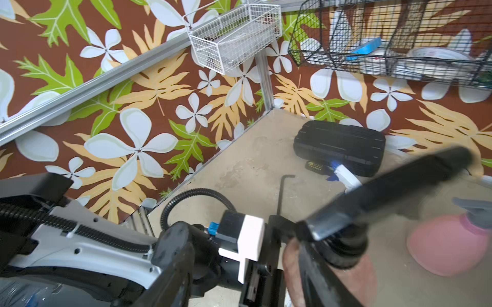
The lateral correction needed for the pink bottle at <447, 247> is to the right.
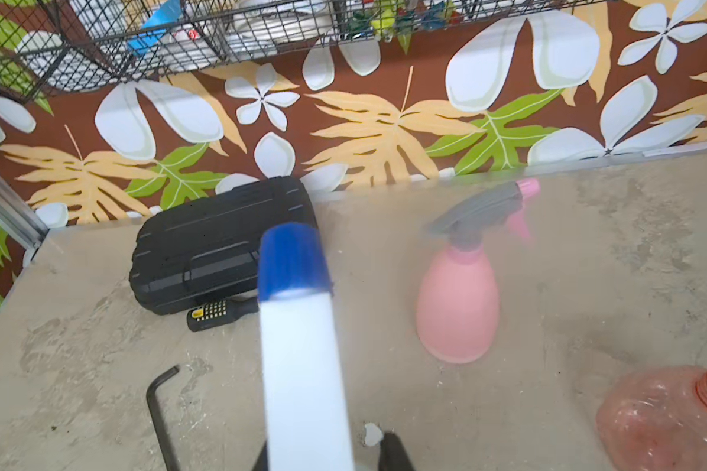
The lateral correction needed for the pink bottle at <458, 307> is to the right.
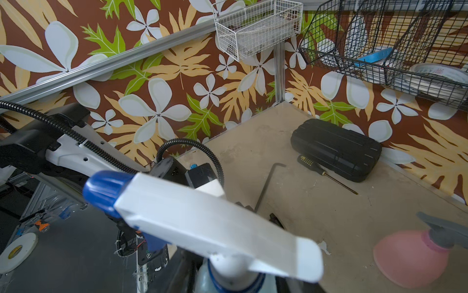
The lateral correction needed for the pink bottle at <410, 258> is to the right.
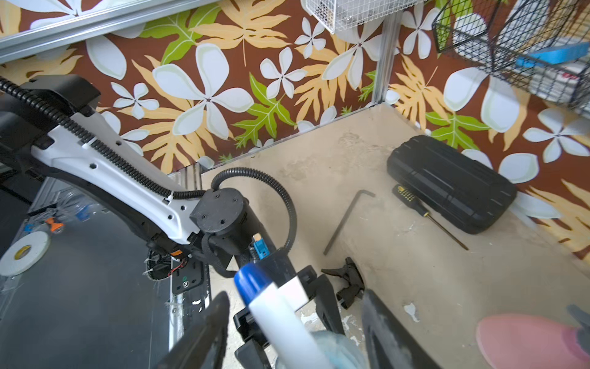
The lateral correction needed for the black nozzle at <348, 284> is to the right.
